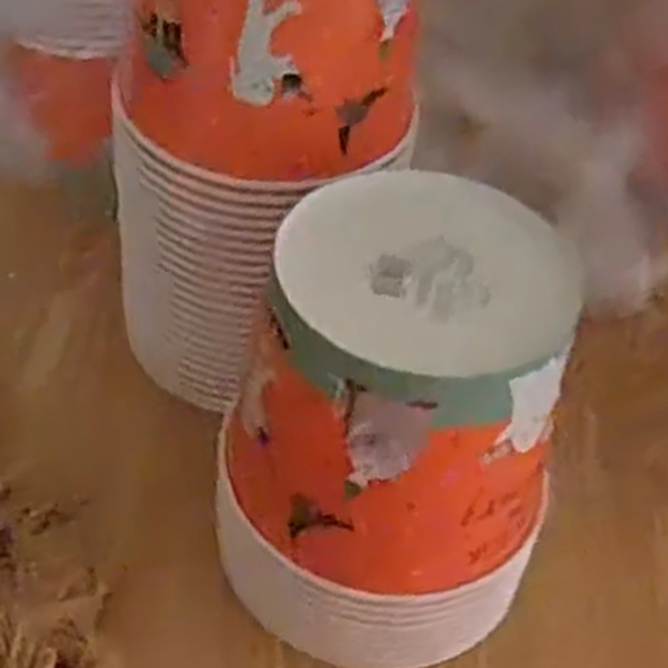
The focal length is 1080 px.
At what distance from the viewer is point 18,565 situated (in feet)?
1.717

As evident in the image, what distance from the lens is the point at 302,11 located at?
0.468m

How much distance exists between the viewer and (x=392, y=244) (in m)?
0.473

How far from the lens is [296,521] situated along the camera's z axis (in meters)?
0.480

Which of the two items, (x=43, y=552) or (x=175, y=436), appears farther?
(x=175, y=436)

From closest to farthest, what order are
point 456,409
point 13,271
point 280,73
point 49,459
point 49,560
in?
point 456,409 < point 280,73 < point 49,560 < point 49,459 < point 13,271

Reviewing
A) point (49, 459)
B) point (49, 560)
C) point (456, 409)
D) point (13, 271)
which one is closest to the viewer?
point (456, 409)

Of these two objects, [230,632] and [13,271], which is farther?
[13,271]

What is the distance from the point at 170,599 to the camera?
0.541m

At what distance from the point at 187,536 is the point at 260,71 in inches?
9.71

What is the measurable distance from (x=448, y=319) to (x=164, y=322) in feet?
0.695

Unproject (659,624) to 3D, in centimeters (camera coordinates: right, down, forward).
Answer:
(17.1, 15.3, 59.1)

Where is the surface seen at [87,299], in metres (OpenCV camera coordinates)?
(-0.156, -0.022, 0.676)

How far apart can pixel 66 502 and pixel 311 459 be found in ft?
0.577

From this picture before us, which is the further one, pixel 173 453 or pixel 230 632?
pixel 173 453

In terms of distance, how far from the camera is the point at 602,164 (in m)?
0.767

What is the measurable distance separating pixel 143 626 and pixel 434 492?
0.547ft

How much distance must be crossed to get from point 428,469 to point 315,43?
19.4 centimetres

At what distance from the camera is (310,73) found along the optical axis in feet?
1.595

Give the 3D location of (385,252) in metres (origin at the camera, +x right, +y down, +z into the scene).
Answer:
(0.022, -0.035, 0.469)

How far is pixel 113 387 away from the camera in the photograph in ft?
2.077

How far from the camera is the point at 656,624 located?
59.1 cm

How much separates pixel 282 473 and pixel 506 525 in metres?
0.103
